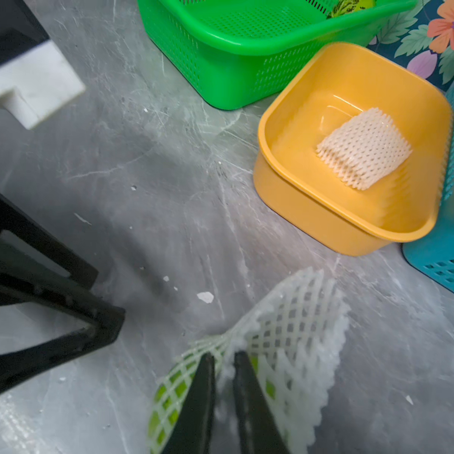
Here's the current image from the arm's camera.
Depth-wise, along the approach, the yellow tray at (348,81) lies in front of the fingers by 0.317 m.
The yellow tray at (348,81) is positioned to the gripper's right.
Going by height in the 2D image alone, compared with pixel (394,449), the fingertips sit higher.
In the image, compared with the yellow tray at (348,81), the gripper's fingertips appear lower.
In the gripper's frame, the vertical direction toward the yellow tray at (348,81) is up.
